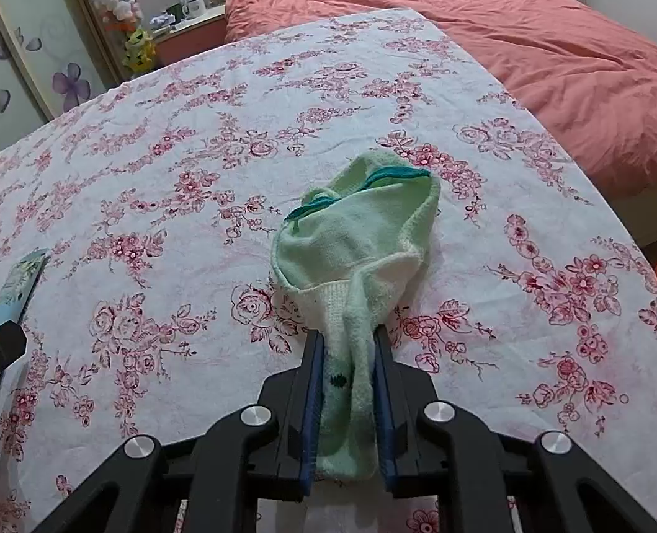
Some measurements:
Give the 3D distance separating pixel <544, 361> and pixel <216, 91>. Round it. 29cm.
What's the camera's distance to pixel <216, 91>? Round it. 28cm.
am i right that pixel <544, 361> is further from camera than pixel <167, 25>
Write 1 for yes and 0 for no. 0
Measure how much further back pixel <382, 59> is relative to pixel <259, 134>. Round it. 4cm.
Camera distance of pixel <148, 348>? Round it. 15cm.
